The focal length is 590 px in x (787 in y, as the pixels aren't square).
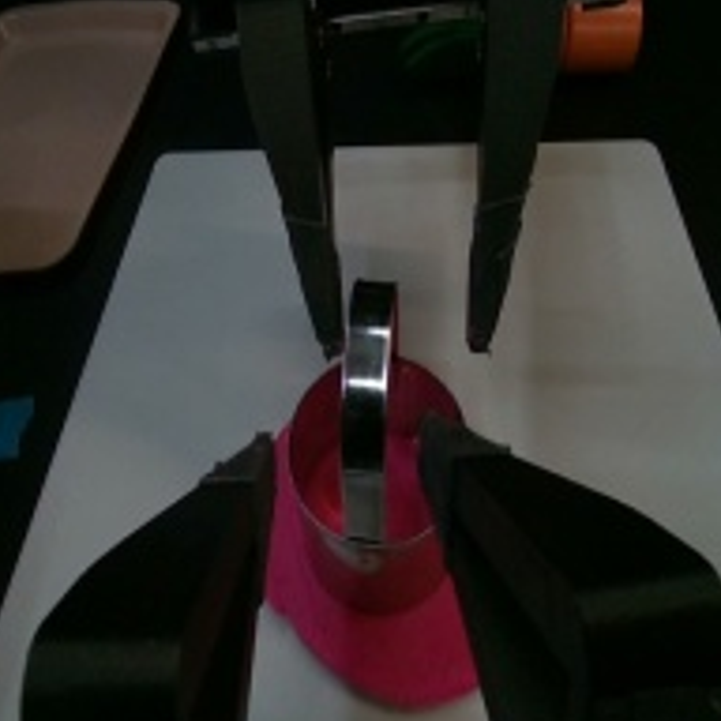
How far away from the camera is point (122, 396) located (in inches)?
9.58

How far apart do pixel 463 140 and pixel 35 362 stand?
9.03 inches

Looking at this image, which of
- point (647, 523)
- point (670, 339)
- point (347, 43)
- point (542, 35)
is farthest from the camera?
point (347, 43)

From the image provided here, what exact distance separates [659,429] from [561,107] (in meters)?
0.164

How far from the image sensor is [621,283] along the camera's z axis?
0.260m

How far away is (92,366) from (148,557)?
0.188 metres

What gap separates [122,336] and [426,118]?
186 mm

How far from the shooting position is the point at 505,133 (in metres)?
0.166

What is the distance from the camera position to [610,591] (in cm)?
7.5

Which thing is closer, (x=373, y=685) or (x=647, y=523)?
(x=647, y=523)

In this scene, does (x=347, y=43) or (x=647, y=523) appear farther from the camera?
(x=347, y=43)

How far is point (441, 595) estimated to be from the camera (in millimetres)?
189

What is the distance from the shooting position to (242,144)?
0.331m

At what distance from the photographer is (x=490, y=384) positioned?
9.34 inches

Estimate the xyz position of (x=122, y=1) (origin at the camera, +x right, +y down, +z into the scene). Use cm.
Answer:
(-17.4, -19.6, 41.6)

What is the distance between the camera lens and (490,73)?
0.530 ft

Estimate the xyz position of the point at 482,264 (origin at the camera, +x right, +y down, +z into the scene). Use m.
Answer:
(0.037, -0.022, 0.182)

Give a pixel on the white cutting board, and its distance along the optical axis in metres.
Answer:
(606, 362), 0.239 metres
